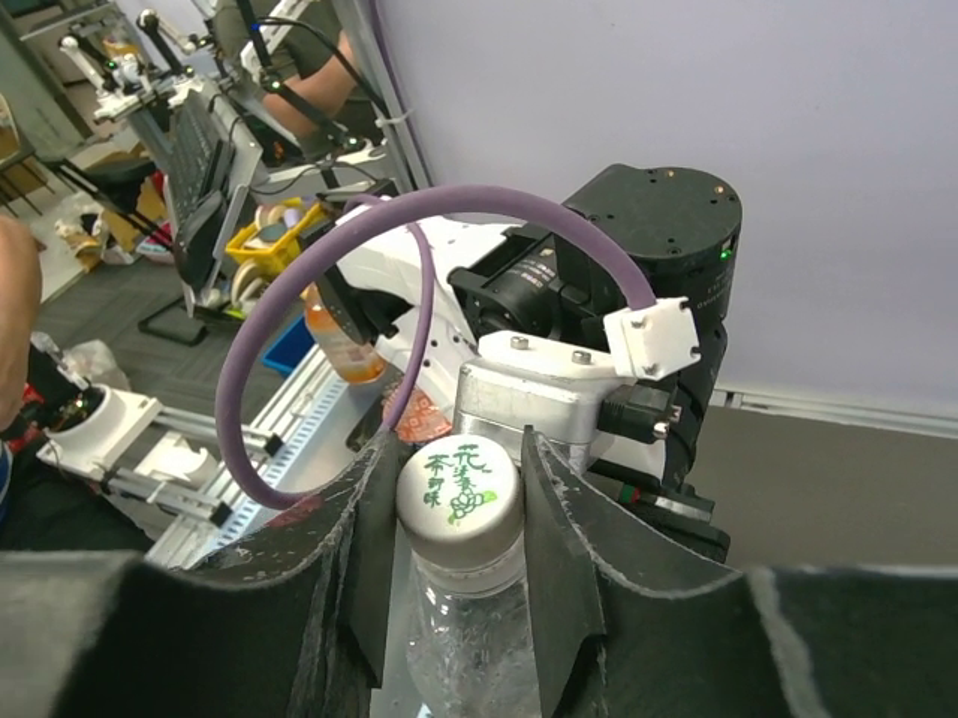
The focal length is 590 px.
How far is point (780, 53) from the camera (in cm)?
48.3
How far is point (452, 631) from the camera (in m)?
0.154
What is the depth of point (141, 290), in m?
3.126
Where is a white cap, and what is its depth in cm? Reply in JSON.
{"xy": [460, 486], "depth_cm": 13.0}
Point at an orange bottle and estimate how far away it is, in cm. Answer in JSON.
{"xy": [357, 362], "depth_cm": 87.1}
